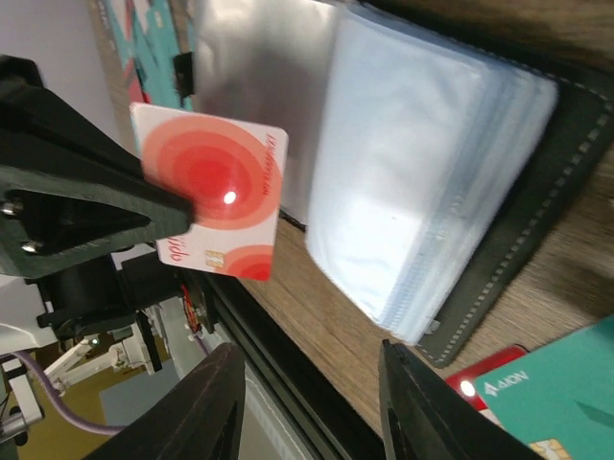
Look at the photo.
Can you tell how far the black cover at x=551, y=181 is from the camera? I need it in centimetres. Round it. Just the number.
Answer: 9
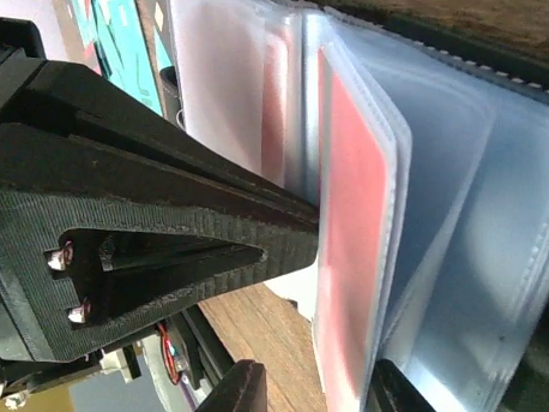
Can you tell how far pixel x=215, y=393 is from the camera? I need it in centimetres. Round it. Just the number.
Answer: 8
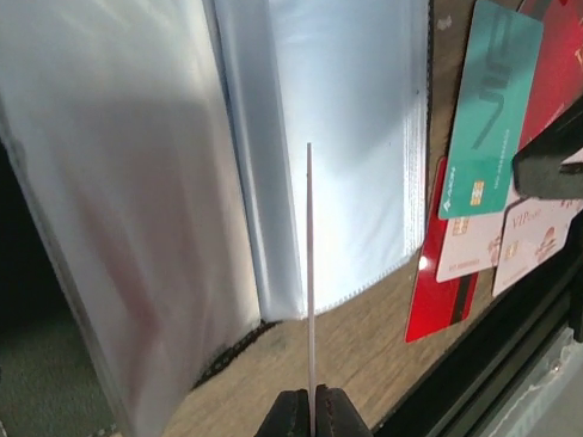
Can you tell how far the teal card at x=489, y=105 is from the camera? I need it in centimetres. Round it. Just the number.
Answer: 20
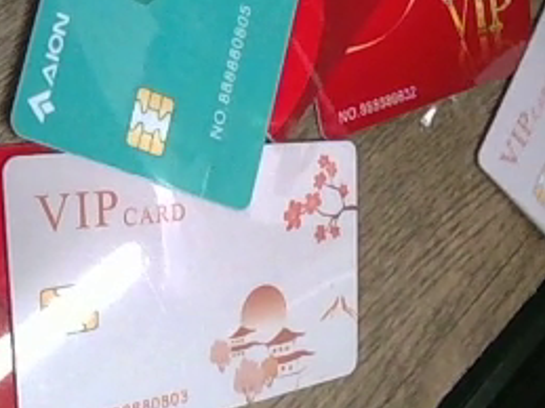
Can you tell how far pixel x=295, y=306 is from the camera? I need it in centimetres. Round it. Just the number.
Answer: 18
